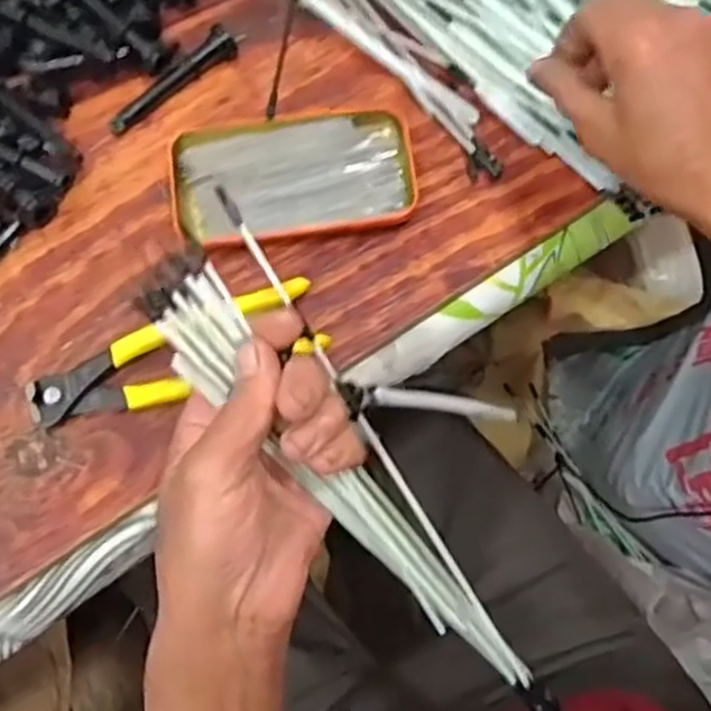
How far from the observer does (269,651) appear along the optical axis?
34.2cm

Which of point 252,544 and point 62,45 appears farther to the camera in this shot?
point 62,45

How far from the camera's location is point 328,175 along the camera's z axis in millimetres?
513

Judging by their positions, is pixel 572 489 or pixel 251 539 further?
pixel 572 489

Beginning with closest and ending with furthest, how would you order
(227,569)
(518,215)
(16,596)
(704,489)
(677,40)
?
1. (227,569)
2. (677,40)
3. (16,596)
4. (518,215)
5. (704,489)

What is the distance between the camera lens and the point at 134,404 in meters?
0.47

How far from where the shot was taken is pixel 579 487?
0.96 metres

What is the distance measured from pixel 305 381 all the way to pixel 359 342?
0.15 metres

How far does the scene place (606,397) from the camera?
1.14 meters

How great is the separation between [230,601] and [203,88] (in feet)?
1.14

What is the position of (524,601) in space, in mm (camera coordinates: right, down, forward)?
(128, 185, 613)

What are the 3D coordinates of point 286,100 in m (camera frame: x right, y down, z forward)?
(-0.045, -0.167, 0.540)

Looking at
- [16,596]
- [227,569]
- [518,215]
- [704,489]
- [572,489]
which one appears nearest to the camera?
[227,569]

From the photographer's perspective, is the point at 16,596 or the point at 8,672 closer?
the point at 16,596

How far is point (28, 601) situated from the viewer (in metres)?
0.47

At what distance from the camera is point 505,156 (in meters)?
0.51

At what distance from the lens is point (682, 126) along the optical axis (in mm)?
369

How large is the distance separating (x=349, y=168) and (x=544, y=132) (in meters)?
0.12

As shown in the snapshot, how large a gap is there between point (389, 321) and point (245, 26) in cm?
22.9

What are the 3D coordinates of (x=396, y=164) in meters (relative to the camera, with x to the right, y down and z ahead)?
(0.026, -0.120, 0.515)

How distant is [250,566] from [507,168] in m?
0.31

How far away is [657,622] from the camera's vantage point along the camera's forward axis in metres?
0.81

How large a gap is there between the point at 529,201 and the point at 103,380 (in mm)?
281
